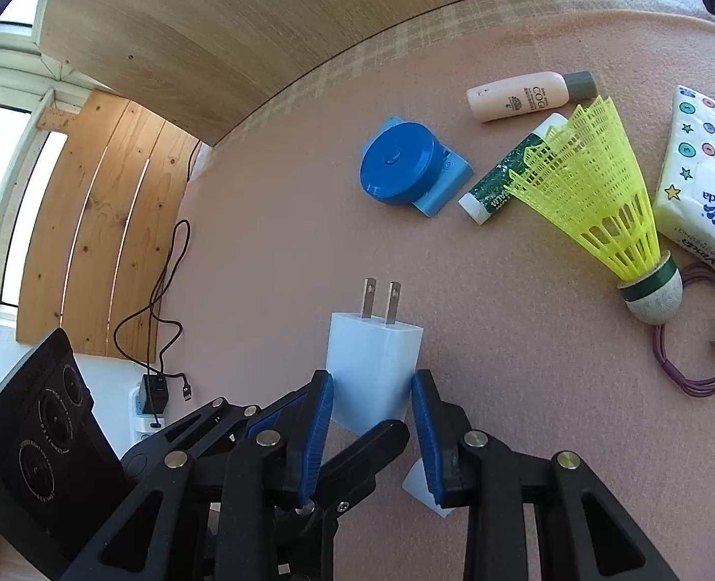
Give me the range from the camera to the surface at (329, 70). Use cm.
~26.4 cm.

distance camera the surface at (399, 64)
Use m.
~0.200 m.

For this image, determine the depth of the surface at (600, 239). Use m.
~0.087 m.

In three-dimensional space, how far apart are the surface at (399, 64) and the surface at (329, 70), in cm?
~10.1 cm.

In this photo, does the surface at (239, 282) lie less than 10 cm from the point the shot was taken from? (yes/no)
No.

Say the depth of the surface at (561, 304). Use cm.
~11.1 cm.

